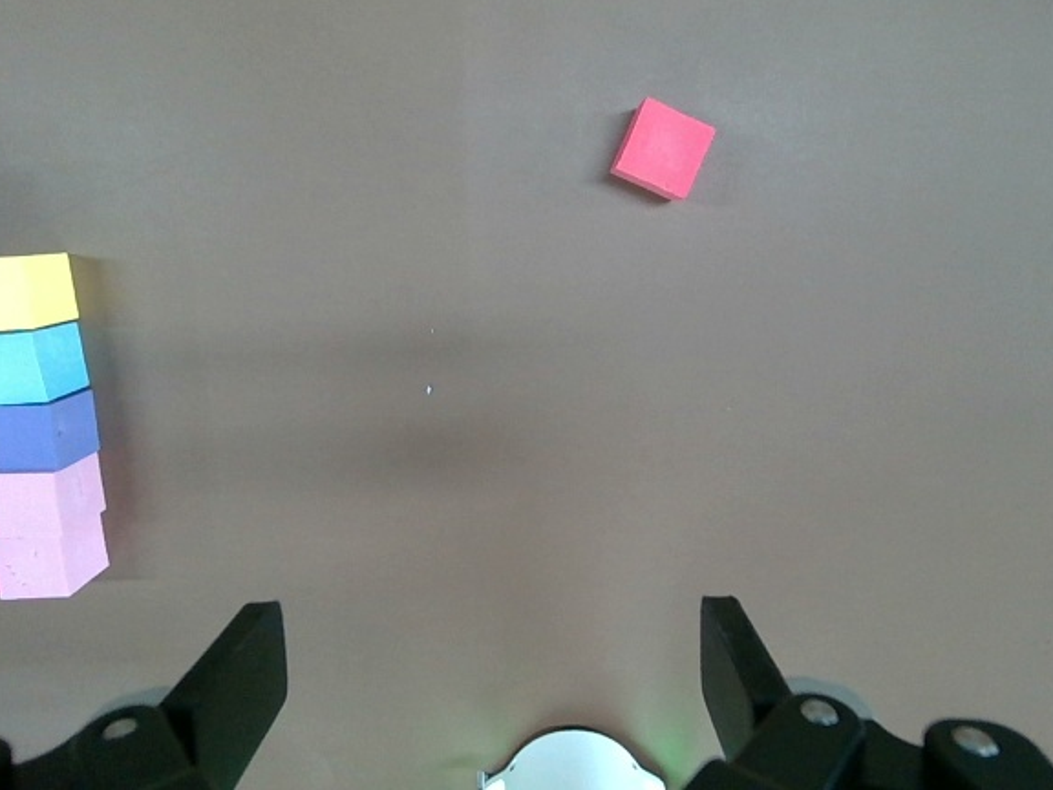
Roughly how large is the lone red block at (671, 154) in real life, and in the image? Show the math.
Physical size ≈ 6.6 cm
Endpoints: (623, 133), (700, 167)
Apparent size = sqrt((700 - 623)^2 + (167 - 133)^2) = 84 px
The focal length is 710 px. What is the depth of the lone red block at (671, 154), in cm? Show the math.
Distance = focal length * physical size / apparent size = 710 * 6.6 / 84 = 55.8 cm
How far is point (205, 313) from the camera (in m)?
0.641
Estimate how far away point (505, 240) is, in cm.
62.5
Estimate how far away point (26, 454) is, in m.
0.604
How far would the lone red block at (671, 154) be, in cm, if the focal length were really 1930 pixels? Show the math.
Distance = focal length * physical size / apparent size = 1930 * 6.6 / 84 = 151.6 cm
